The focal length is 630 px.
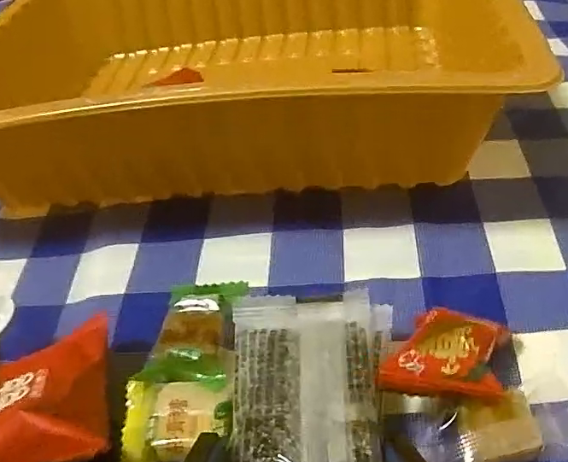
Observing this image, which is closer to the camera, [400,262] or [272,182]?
[400,262]

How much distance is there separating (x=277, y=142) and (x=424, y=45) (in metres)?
0.160

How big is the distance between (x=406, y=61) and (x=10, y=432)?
277 mm

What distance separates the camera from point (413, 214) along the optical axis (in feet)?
0.817

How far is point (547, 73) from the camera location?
0.199m

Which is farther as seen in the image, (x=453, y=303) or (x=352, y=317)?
(x=453, y=303)

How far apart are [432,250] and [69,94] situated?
0.793ft

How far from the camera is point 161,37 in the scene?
0.394 metres

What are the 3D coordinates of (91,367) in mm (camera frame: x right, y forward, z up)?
(-59, 188, -41)

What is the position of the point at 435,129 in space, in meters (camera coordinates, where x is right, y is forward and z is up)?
(0.055, 0.229, 0.038)

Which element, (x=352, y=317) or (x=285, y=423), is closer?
(x=285, y=423)

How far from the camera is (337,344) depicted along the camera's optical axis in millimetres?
156

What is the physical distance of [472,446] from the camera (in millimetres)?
161

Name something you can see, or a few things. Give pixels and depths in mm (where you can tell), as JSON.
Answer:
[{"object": "small red packet", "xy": [442, 356], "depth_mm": 168}, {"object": "orange plastic tray", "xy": [511, 14], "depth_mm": 236}, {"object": "dark seaweed bar", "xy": [306, 433], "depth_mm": 138}, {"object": "clear-wrapped brown sweet", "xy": [494, 433]}]

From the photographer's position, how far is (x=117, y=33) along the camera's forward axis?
39.6 cm

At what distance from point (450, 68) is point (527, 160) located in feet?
0.250

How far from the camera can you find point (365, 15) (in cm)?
37.5

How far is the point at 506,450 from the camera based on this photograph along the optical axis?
0.519 feet
